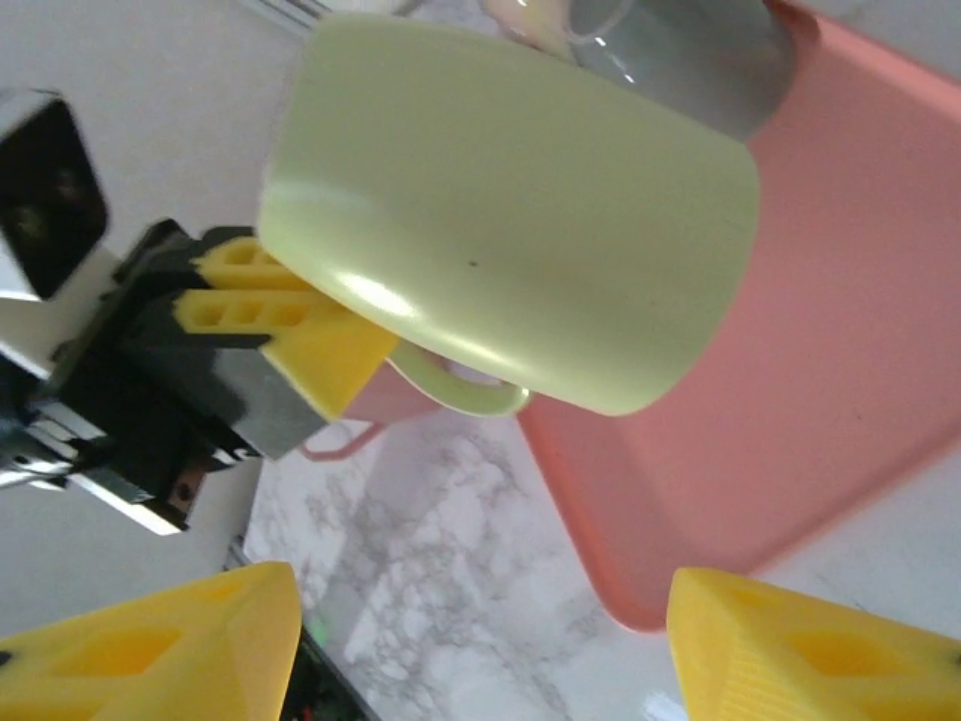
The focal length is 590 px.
the depth move for the mug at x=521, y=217 to reach the handle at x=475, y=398, relative to the camera, is farther
Sliding the mug over to the handle would move it in the image in this vertical direction: down.
